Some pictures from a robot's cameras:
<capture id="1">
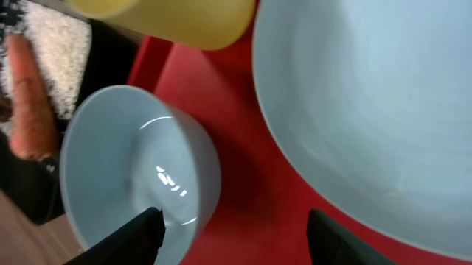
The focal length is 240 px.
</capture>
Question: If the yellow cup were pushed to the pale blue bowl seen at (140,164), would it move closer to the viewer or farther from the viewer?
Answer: Farther

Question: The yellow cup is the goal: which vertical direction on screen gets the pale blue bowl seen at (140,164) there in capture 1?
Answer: Up

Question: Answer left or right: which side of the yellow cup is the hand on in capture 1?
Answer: Right

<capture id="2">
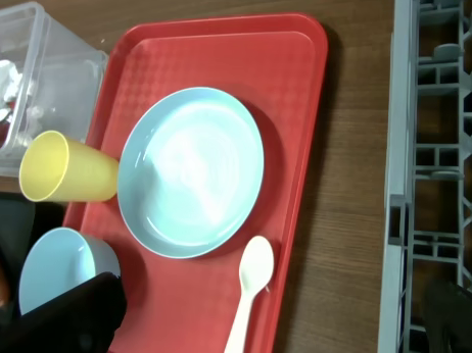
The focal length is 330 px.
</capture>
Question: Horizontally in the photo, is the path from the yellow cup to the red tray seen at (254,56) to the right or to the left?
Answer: Right

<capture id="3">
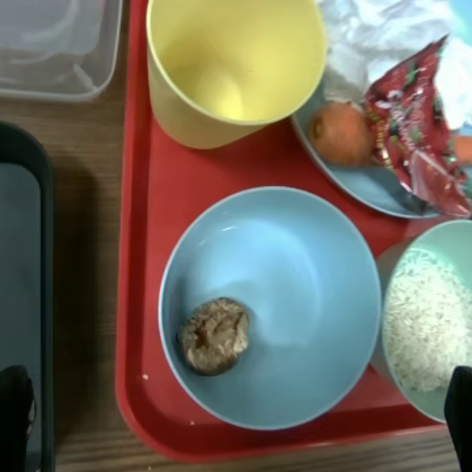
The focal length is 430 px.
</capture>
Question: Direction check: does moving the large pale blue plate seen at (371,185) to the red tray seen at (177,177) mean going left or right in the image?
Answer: Left

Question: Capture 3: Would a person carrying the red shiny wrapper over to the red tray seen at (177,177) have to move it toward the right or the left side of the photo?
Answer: Left

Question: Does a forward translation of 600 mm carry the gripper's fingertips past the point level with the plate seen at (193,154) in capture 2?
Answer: Yep

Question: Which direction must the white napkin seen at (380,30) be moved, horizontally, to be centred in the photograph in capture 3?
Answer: Left

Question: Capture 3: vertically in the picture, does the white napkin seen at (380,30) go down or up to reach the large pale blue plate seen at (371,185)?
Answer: Down

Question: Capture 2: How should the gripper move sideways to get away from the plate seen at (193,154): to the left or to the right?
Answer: Right

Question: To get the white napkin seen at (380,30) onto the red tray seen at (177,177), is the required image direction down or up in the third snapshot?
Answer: Down

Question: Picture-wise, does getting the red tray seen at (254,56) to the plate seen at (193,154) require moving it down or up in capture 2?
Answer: Down

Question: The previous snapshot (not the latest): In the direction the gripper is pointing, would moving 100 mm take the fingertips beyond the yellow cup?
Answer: Nope

